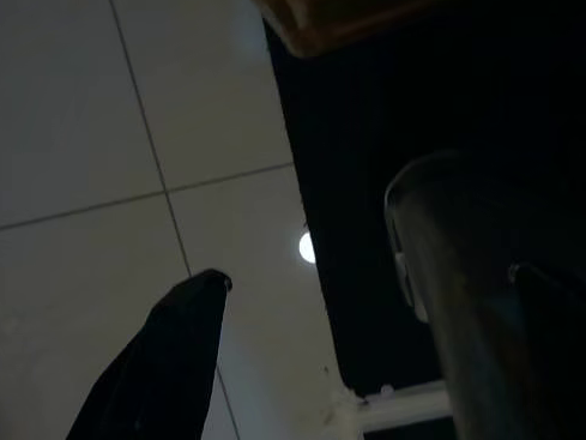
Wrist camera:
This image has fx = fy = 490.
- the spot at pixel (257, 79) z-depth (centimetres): 64
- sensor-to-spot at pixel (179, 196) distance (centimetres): 69
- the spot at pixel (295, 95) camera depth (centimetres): 62
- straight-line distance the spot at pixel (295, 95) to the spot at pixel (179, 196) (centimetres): 21
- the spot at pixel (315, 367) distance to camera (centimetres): 72
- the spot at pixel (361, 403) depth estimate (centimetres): 72
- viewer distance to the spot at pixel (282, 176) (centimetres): 66
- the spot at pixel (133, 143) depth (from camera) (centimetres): 68
